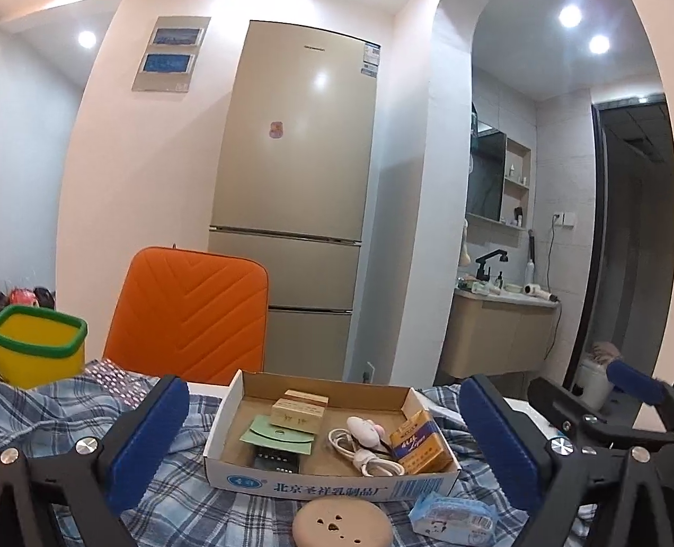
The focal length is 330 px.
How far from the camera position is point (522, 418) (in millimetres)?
77

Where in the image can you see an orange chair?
[189, 316]

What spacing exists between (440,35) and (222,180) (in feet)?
4.068

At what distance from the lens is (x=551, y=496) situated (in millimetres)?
46

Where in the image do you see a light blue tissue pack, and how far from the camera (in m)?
[452, 512], 0.210 m

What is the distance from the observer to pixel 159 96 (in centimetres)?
130.2

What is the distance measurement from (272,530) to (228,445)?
123mm

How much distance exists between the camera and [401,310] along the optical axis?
4.404ft

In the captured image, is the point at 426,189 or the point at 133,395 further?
the point at 426,189

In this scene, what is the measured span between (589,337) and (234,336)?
2.328 metres

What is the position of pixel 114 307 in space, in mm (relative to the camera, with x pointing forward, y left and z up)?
(1385, 1143, -170)

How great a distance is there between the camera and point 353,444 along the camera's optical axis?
1.085 feet

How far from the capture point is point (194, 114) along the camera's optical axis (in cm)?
137.4

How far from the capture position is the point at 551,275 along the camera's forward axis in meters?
1.835

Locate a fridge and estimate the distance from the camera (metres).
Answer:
[293, 189], 1.058 metres

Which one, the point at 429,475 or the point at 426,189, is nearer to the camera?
the point at 429,475

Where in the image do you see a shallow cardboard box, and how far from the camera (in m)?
(325, 486), 0.243 m

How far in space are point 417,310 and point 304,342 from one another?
1.660ft

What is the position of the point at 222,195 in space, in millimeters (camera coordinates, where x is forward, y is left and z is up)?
(995, 372, 258)

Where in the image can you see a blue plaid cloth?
(198, 545)

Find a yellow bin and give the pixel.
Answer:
(36, 342)

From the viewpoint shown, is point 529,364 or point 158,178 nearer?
point 158,178

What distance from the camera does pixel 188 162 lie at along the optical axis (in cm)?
140.5
